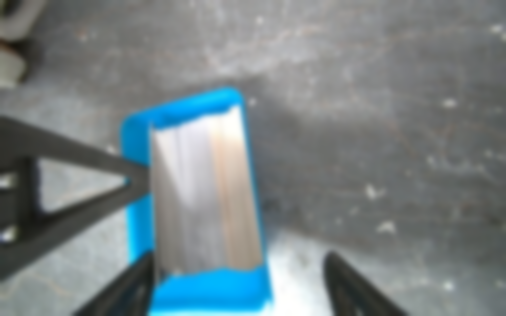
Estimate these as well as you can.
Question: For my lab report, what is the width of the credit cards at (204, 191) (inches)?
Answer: 2.5 in

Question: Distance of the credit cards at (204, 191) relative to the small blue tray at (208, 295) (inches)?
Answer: 2.7 in

